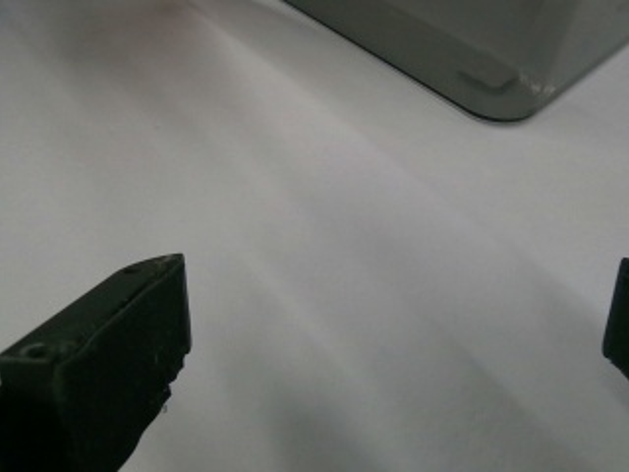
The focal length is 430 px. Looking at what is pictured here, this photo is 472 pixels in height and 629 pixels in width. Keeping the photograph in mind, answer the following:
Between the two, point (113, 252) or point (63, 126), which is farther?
point (63, 126)

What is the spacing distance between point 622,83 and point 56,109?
0.260 metres

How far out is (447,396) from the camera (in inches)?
4.56

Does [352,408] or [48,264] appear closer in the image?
[352,408]

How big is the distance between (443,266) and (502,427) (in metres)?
0.051

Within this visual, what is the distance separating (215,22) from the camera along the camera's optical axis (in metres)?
0.237

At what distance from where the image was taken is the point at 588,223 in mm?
143

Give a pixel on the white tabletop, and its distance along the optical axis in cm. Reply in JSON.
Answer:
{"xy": [350, 295], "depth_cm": 13.6}

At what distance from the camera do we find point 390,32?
0.218 m

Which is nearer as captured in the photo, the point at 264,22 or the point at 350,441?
the point at 350,441

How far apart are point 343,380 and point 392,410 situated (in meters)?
0.016

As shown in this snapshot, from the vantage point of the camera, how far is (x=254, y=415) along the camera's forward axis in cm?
11.8

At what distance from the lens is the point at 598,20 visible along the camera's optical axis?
0.212 m

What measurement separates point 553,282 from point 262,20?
19.8 centimetres

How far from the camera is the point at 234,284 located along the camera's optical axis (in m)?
0.143

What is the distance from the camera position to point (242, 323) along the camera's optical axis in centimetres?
13.5

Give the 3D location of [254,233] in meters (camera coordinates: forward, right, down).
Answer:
(0.154, -0.021, -0.001)

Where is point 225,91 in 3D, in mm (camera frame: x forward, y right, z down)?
(202, -41, -67)
